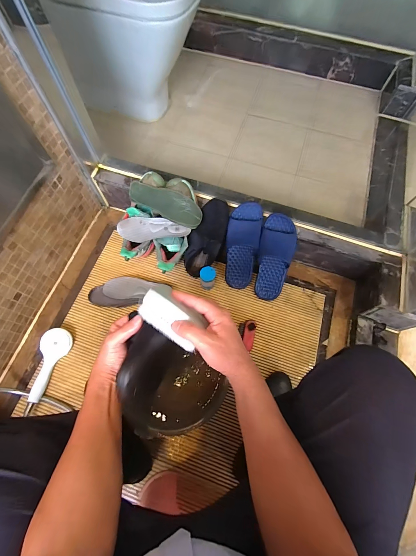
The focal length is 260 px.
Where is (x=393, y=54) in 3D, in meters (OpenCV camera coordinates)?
(0.922, -1.108, 1.274)

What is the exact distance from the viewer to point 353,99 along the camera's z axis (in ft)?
4.24

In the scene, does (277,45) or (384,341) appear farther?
(277,45)

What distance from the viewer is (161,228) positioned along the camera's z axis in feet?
2.61

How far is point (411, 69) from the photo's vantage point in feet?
3.92

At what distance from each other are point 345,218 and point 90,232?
0.99 meters

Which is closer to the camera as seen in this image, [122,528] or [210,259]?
[122,528]

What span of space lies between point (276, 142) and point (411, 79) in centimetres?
66.7

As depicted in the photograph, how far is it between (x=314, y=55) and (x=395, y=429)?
169.8 centimetres

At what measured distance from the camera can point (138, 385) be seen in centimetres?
35.1

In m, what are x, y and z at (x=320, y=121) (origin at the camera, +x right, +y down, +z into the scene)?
(0.545, -0.757, 1.245)

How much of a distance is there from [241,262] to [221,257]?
0.513 feet

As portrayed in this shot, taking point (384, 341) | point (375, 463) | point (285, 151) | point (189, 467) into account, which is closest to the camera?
point (375, 463)

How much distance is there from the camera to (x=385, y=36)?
1.25 m

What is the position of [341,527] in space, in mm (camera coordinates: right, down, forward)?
(150, 280, 289)

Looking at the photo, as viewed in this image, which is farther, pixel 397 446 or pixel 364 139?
pixel 364 139

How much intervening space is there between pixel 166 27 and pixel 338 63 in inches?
36.59

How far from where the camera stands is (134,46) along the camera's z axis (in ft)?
3.01

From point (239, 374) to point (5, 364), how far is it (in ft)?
2.64

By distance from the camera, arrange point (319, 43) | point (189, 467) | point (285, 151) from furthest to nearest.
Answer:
point (319, 43) → point (285, 151) → point (189, 467)

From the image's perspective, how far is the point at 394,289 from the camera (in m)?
0.74

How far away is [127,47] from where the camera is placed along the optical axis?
91.1 cm

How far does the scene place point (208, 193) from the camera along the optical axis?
85.6 centimetres
